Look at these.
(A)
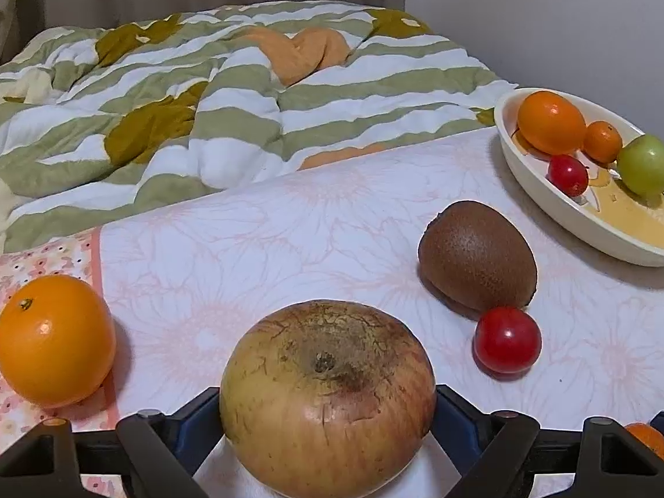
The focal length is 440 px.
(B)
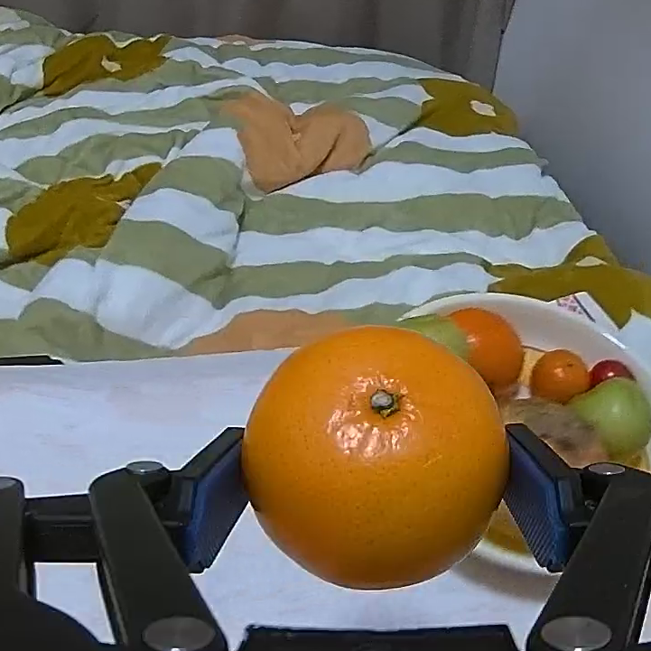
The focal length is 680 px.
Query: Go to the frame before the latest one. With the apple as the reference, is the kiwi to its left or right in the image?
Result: right
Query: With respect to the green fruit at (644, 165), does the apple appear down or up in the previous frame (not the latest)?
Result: down
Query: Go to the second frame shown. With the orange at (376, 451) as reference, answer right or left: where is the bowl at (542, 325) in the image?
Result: right
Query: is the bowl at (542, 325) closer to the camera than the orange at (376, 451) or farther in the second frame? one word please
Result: farther
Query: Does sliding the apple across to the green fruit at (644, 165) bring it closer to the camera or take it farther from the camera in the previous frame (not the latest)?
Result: farther
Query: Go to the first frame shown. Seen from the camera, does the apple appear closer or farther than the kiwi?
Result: closer
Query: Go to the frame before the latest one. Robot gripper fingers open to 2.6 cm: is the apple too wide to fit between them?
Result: yep
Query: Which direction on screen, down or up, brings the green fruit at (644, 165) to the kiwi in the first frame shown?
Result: down
